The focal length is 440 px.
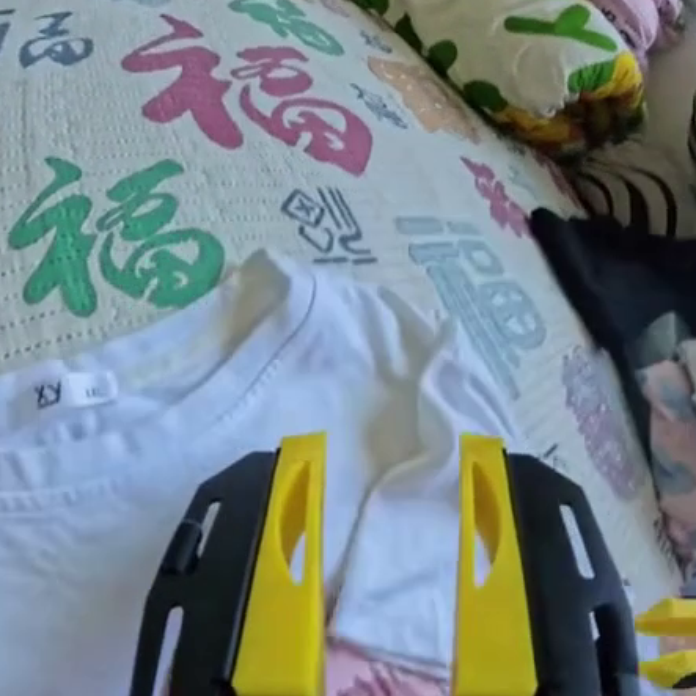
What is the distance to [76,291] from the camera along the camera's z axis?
0.17 m

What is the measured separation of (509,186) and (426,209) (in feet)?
0.73

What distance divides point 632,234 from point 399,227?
40.7 centimetres

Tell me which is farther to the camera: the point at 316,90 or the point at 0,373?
the point at 316,90

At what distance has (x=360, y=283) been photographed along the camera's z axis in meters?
0.23

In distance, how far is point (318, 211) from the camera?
269 mm

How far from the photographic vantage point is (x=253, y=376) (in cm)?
18.0

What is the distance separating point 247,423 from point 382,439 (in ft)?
0.22

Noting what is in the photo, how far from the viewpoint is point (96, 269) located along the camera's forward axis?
0.17 m

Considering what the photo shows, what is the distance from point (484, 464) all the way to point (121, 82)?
0.30 metres

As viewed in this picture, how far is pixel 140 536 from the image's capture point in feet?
0.43

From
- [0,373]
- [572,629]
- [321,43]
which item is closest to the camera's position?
[572,629]

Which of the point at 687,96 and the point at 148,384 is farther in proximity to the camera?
the point at 687,96

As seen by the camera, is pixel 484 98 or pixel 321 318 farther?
pixel 484 98

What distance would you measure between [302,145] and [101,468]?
0.808 ft

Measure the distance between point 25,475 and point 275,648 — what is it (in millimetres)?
113

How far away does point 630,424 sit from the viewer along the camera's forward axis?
0.40 m

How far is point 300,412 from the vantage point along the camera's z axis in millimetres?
186

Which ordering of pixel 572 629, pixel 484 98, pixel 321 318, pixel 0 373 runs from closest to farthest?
pixel 572 629 < pixel 0 373 < pixel 321 318 < pixel 484 98

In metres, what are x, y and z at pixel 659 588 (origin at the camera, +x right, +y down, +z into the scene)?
(0.290, 0.215, 0.302)

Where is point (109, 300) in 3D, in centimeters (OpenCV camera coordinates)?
(-9.9, -2.2, 17.1)

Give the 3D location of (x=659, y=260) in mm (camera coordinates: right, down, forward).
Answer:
(394, -129, 479)

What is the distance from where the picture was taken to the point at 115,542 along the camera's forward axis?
126 mm
